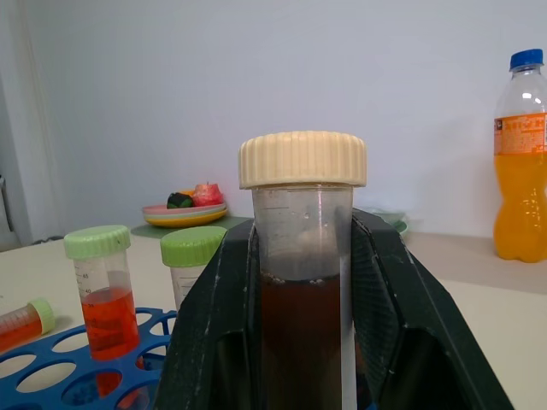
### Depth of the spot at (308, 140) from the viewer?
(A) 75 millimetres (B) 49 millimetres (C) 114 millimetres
A

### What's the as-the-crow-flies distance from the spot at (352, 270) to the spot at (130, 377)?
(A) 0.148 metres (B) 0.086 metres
A

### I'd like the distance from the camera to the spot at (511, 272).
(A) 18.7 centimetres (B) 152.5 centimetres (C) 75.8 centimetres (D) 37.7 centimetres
D

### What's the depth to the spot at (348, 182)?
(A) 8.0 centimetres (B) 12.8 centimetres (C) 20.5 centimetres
A

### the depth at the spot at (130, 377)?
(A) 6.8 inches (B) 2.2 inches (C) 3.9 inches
A

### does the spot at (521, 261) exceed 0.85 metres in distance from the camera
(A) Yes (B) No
B

